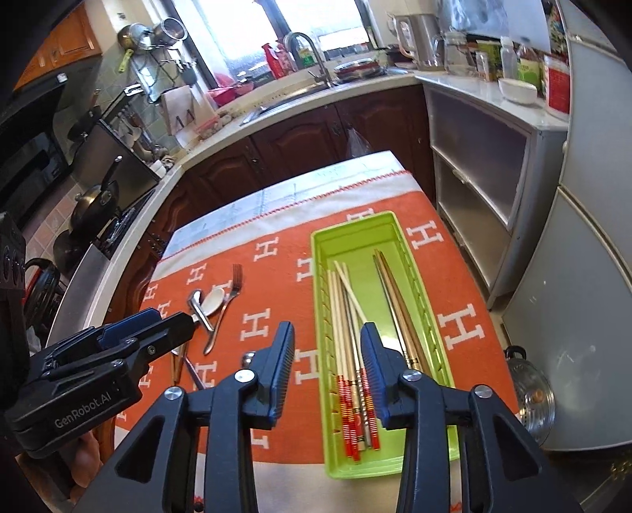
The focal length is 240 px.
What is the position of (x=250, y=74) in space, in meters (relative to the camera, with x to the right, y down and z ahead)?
(-0.461, -1.187, 1.062)

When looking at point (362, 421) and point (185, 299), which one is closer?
point (362, 421)

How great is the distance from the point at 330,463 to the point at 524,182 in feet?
2.124

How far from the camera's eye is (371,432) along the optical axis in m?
0.195

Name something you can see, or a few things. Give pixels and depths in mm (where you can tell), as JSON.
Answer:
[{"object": "metal pot lid", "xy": [533, 399]}, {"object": "grey cabinet", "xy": [486, 166], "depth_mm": 559}, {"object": "lime green tray", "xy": [351, 227], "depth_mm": 331}, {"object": "fork", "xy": [227, 304], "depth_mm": 366}]

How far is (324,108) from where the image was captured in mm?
798

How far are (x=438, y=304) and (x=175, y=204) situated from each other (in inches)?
38.75

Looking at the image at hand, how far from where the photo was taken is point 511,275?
2.145 ft

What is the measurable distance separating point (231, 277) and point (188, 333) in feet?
0.939

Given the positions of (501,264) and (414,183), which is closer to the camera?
(414,183)

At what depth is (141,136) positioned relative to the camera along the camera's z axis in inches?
32.00

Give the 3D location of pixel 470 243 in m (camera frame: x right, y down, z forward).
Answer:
(0.595, -0.111, 0.877)

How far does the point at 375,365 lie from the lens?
0.285 feet

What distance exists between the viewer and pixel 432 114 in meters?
0.754

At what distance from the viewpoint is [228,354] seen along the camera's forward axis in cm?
31.1

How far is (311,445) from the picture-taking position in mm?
207

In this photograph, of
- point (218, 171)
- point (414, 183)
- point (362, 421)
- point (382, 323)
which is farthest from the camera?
point (218, 171)

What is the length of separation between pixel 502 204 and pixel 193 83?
158.2cm
